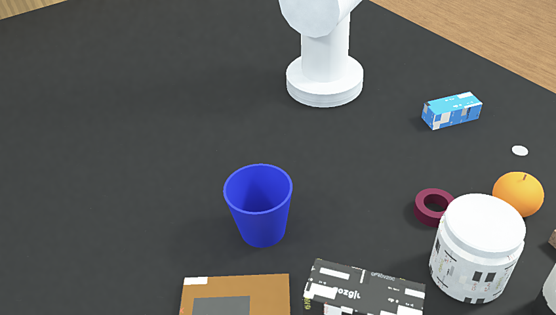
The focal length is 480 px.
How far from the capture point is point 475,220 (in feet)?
1.670

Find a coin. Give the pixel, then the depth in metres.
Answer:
[519,150], 0.723 metres

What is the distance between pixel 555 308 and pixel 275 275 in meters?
0.298

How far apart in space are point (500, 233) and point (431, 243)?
0.125 m

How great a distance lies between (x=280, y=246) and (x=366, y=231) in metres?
0.114

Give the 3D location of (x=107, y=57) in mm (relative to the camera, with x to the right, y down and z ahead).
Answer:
(-353, -207, 999)

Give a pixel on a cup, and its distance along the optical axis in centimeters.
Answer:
(259,197), 64.5 centimeters

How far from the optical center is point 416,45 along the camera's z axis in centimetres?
96.4

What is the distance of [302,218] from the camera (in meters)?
0.653

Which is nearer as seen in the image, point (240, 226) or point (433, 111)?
point (240, 226)

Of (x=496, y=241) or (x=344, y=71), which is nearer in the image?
(x=496, y=241)

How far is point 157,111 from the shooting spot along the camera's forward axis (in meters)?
0.850

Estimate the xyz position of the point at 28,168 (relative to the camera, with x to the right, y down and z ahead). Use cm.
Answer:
(-39.3, 1.8, 75.9)

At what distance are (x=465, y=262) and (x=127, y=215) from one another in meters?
0.443

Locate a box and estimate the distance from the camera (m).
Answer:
[451, 110], 0.755 m

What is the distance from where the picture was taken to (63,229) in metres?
0.663

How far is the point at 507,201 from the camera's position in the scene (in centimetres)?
60.7

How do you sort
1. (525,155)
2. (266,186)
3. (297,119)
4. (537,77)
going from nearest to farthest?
(266,186) < (525,155) < (297,119) < (537,77)

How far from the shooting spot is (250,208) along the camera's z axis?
65.0cm

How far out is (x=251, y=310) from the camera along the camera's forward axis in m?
0.543
